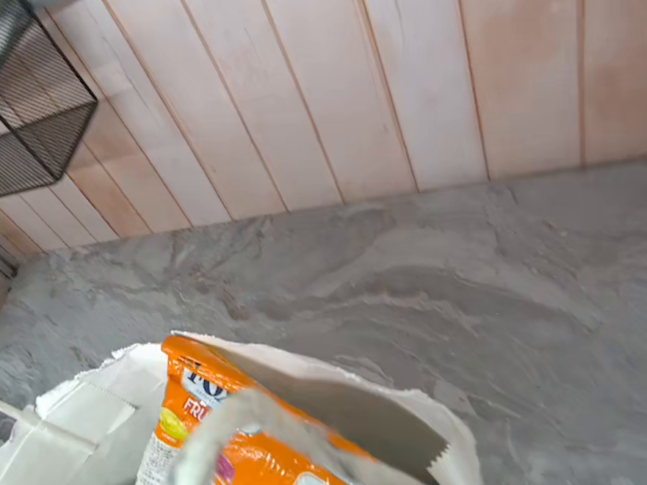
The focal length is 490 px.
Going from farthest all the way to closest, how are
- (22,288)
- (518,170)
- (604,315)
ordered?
(22,288)
(518,170)
(604,315)

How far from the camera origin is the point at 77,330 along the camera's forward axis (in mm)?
660

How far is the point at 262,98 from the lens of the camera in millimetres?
537

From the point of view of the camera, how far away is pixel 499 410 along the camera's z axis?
45.9 cm

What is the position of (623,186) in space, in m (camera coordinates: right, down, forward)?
(0.240, -0.045, 0.539)

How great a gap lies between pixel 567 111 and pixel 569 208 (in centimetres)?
8.0

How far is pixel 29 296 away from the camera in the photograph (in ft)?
2.444

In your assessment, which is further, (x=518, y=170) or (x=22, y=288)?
(x=22, y=288)

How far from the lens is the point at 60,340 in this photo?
2.167 ft

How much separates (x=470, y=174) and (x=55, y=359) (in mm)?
571

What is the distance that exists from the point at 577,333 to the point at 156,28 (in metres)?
0.444

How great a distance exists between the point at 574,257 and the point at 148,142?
1.447 ft

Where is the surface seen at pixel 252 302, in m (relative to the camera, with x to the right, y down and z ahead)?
(-0.087, 0.067, 0.594)

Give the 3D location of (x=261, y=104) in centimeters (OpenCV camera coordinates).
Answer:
(-7.0, -14.0, 54.3)

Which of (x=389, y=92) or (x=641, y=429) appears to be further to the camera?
(x=389, y=92)

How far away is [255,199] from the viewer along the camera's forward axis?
65.6 cm

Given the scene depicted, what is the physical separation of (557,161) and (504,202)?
5.6 centimetres

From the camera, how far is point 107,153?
608 millimetres

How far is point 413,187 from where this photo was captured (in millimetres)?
613

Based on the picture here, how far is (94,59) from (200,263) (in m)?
0.282

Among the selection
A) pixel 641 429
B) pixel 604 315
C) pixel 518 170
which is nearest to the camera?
pixel 641 429

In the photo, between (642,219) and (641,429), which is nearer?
(641,429)

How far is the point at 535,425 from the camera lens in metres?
0.448
